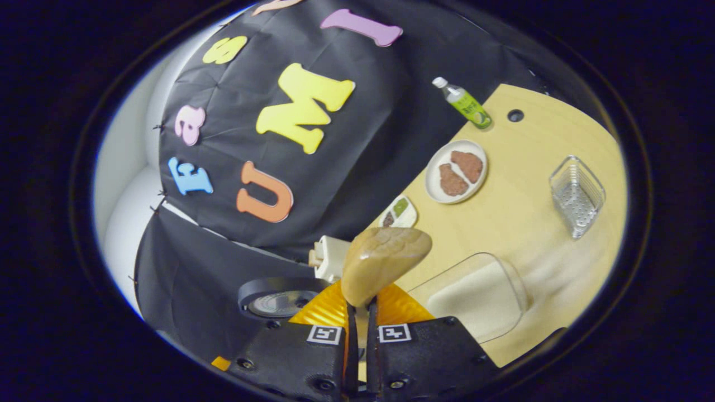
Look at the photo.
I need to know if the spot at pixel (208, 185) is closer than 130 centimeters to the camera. Yes
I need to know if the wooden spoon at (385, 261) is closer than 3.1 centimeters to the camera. No
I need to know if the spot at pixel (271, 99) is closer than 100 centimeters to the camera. Yes
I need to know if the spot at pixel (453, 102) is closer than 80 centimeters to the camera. Yes
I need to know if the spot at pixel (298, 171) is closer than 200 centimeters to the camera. Yes
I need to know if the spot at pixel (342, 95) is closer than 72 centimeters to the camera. Yes
